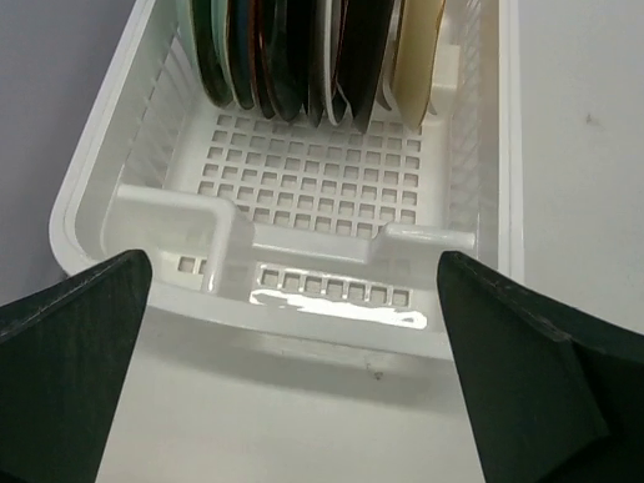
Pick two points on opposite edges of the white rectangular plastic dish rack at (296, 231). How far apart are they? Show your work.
Real span ≈ 31.2 cm
Edges: (85, 126), (519, 126)
Span in pixels = 519 - 85 = 434 px
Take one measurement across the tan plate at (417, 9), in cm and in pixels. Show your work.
Real span ≈ 3.0 cm
Edges: (403, 7), (441, 13)
Span in pixels = √((441 - 403)² + (13 - 7)²) = 38 px
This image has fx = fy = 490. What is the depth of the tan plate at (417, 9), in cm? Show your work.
Distance = focal length · real span / span in pixels = 490 · 3.0 / 38 = 38.7 cm
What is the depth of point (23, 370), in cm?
8.5
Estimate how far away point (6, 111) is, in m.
0.450
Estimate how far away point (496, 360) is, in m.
0.104
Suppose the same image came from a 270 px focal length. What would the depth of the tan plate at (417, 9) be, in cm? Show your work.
Distance = focal length · real span / span in pixels = 270 · 3.0 / 38 = 21.3 cm
